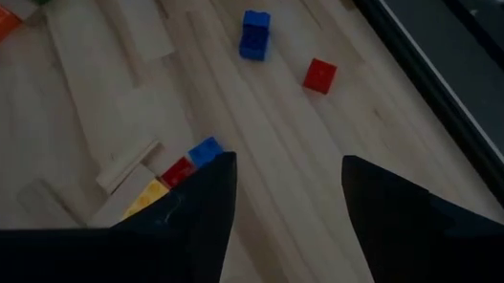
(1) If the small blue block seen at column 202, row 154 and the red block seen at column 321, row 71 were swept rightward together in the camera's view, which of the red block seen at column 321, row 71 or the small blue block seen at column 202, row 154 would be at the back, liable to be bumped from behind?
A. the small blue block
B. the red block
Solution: A. the small blue block
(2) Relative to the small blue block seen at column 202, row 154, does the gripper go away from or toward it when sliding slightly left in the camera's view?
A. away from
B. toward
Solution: B. toward
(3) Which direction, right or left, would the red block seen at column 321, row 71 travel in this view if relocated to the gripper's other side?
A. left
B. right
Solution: A. left
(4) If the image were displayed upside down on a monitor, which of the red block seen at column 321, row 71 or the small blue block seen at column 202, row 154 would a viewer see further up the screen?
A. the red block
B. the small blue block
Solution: B. the small blue block
